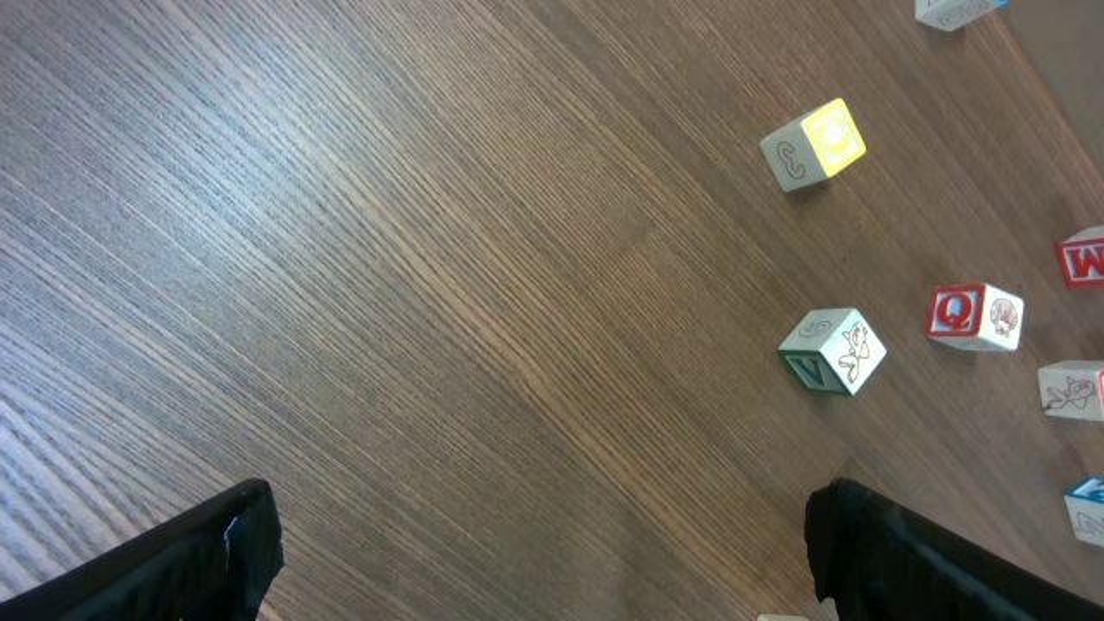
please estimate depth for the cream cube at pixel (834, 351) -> 0.258 m.
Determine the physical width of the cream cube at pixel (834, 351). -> 0.040 m.
